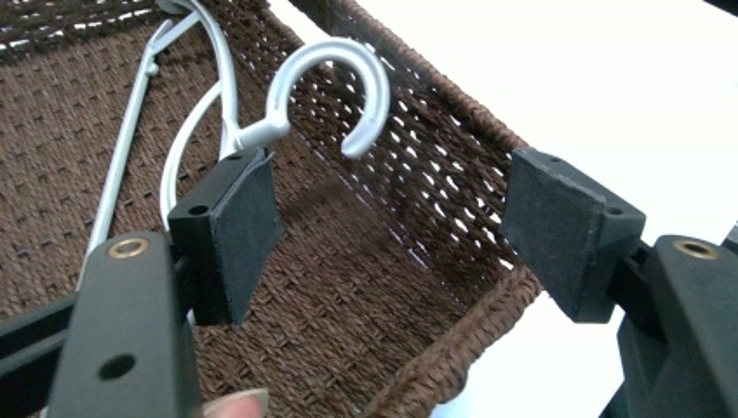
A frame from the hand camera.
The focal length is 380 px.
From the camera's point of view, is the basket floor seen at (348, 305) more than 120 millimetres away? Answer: Yes
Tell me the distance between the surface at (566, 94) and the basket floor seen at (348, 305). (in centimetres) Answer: 28.0 centimetres
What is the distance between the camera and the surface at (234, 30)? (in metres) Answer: 0.303 metres
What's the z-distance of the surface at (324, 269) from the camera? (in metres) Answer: 0.227 metres
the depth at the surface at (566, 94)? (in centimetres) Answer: 34.3 centimetres
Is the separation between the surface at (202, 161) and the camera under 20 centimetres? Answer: No
